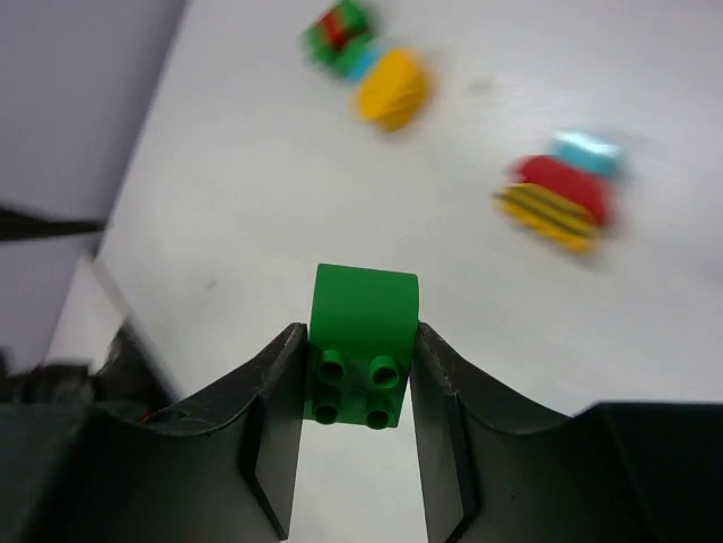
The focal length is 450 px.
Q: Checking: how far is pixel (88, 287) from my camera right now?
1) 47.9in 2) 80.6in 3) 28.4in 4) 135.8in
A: 3
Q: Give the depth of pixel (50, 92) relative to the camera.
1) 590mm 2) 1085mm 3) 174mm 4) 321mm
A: 1
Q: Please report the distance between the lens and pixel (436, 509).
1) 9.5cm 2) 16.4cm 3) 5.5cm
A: 1
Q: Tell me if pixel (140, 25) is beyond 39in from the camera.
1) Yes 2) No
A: 2
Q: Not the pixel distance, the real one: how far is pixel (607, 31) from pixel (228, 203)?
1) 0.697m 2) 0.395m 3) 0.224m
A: 2
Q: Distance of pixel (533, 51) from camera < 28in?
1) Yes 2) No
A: 1
